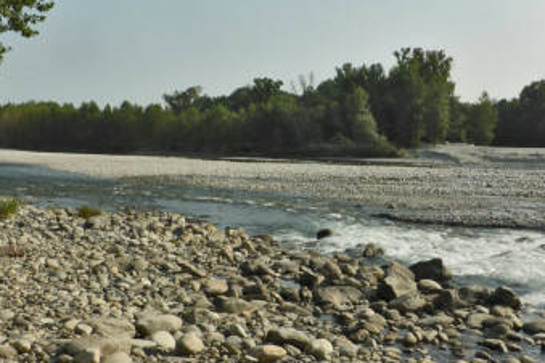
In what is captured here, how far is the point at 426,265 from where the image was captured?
1481 centimetres

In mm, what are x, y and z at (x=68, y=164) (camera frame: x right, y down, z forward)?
(-19473, -1587, 60011)

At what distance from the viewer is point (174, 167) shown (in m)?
57.2

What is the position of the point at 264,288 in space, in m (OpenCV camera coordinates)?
(-0.15, 2.15, 12.49)

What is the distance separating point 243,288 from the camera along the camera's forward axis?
12606 millimetres

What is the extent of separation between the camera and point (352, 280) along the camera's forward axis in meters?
13.7

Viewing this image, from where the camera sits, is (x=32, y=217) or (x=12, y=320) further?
(x=32, y=217)

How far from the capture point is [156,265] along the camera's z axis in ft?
45.8

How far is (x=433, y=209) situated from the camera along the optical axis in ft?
91.5

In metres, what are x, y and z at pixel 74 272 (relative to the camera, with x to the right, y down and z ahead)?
(-3.99, 1.84, 12.67)

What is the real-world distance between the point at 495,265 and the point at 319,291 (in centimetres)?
612

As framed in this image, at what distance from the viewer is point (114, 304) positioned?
1071cm

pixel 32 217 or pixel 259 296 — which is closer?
pixel 259 296

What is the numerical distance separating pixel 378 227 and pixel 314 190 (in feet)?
47.2

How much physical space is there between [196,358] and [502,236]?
50.1 ft

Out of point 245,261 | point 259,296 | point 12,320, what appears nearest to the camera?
point 12,320

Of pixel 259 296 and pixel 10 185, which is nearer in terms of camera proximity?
pixel 259 296

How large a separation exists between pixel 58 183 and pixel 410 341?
1370 inches

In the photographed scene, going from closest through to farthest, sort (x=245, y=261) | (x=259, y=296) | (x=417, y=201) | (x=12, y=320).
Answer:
(x=12, y=320) < (x=259, y=296) < (x=245, y=261) < (x=417, y=201)

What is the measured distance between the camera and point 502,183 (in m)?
42.0

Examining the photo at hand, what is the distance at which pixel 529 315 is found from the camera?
11.8 m

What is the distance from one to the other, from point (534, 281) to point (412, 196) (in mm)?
19312

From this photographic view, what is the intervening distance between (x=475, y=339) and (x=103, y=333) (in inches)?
233
